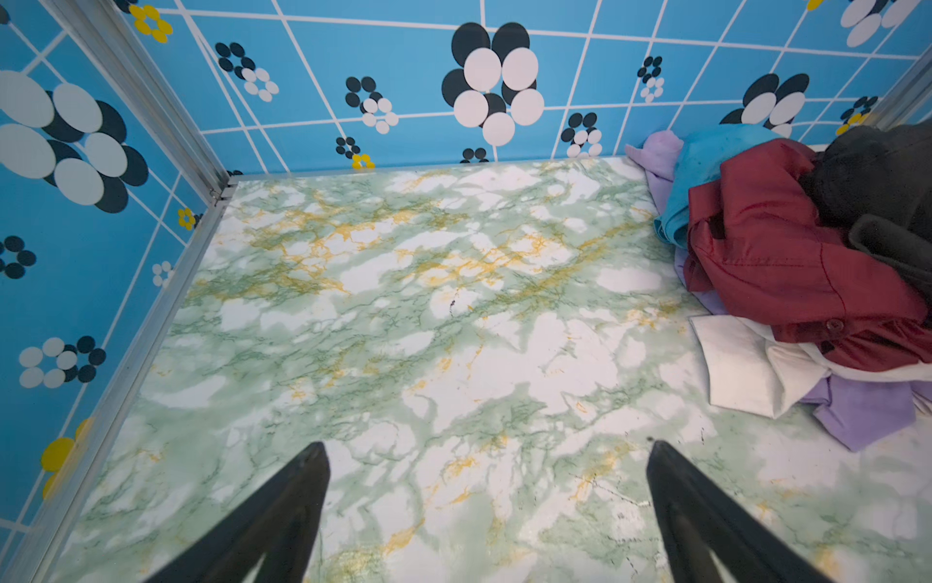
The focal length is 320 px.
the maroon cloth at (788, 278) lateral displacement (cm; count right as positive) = 29.7
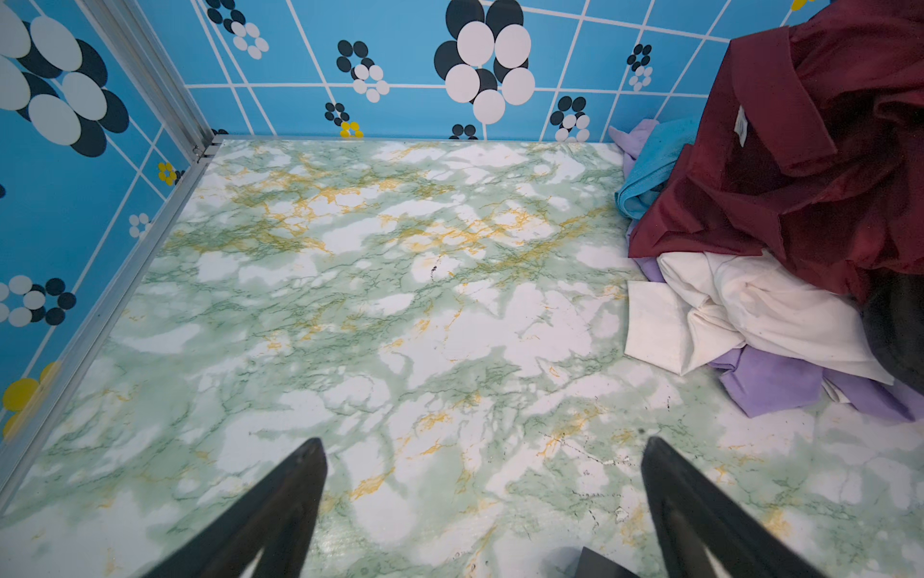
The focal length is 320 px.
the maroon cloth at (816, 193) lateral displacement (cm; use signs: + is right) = 27.9
